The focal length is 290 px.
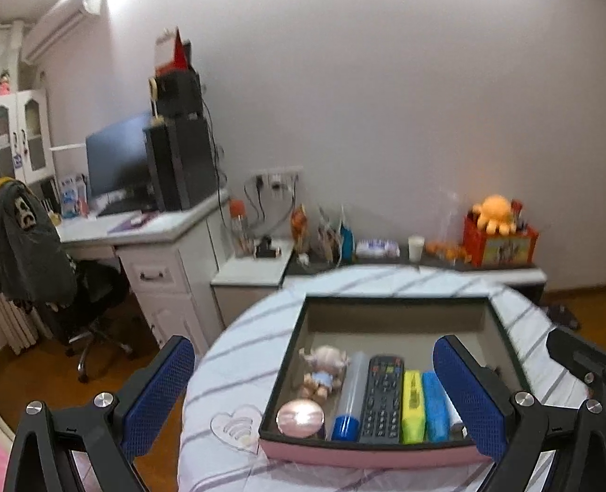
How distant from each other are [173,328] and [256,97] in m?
1.087

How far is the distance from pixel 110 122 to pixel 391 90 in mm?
1540

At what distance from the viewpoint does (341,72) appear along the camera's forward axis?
1093mm

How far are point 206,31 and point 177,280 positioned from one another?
3.872 ft

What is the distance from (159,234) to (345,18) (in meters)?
1.184

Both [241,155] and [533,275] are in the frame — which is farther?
[241,155]

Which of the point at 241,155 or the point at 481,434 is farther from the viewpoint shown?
the point at 241,155

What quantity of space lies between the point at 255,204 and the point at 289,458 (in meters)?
1.251

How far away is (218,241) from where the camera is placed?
4.156 feet

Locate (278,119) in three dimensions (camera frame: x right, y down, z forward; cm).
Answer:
(-11.4, -57.3, 122.6)

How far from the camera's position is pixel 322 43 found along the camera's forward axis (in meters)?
1.049

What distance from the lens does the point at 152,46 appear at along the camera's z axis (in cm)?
111.9

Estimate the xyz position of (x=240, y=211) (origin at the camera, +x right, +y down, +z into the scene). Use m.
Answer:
(-0.274, -0.149, 1.242)

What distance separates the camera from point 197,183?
3.731ft

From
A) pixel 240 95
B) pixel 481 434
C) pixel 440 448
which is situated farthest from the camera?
pixel 240 95

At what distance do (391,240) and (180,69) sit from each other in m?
1.237

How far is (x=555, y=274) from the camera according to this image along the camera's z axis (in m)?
1.252

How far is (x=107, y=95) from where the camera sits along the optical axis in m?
1.256

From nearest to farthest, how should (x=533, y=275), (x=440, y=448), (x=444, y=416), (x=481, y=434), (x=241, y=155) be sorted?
1. (x=481, y=434)
2. (x=440, y=448)
3. (x=444, y=416)
4. (x=533, y=275)
5. (x=241, y=155)

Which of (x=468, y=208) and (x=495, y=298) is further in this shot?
(x=468, y=208)

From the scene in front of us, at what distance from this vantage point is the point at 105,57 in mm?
1151

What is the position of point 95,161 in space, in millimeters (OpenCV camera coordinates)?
(-1162, -477, 1262)

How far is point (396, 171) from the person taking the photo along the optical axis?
123.0cm
